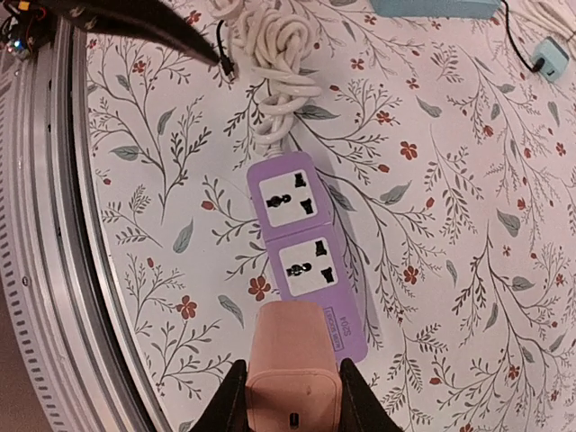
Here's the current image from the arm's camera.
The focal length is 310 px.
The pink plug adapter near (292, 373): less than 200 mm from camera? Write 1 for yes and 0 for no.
1
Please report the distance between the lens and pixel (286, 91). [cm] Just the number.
21.7
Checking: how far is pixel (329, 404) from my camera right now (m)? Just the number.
0.070
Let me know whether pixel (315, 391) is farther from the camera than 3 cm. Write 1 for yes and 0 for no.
1
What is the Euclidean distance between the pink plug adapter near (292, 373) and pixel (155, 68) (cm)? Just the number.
29.7
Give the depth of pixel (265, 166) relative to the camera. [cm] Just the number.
21.5
